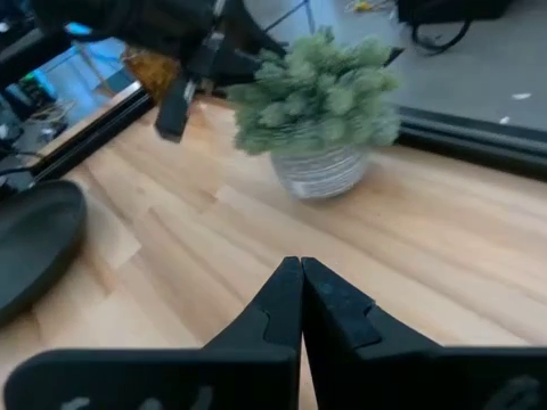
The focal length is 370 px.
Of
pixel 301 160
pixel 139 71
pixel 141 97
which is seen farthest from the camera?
pixel 141 97

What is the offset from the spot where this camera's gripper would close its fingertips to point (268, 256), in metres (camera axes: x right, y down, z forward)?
(-0.014, 0.030, 0.242)

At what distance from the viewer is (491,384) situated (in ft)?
0.118

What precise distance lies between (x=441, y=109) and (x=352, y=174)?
1679 mm

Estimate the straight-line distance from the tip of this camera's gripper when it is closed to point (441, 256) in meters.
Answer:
0.224

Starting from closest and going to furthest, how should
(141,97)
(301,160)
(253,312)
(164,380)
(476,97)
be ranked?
(164,380), (253,312), (301,160), (141,97), (476,97)

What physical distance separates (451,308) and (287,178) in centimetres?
17.8

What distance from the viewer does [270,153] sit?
351 mm

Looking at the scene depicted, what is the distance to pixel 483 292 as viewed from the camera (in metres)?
0.264

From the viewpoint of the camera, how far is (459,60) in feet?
6.659

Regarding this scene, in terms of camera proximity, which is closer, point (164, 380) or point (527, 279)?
point (164, 380)

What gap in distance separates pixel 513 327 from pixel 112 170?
55.2 cm

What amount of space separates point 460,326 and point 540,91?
1847 mm

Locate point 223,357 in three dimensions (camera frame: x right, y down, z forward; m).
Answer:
(-0.005, 0.015, 0.035)

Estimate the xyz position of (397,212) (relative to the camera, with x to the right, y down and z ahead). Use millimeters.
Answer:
(112, 7, 336)

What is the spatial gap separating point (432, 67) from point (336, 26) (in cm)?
116.6

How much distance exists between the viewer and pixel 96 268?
428 millimetres

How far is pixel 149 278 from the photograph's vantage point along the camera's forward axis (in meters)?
0.385

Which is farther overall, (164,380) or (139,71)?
(139,71)

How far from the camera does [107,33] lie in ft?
0.939

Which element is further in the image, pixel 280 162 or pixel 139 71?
pixel 139 71

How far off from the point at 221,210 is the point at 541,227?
0.297 metres

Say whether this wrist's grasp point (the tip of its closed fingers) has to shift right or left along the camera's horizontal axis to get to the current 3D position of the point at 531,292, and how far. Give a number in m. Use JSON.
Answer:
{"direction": "right", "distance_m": 0.168}

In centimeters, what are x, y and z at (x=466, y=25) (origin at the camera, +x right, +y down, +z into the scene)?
(116.3, -108.1, 223.8)

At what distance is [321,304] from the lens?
0.080 m

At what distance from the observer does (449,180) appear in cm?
34.2

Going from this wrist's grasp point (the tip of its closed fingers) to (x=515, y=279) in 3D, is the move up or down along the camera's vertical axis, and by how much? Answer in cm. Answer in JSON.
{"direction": "down", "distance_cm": 3.4}
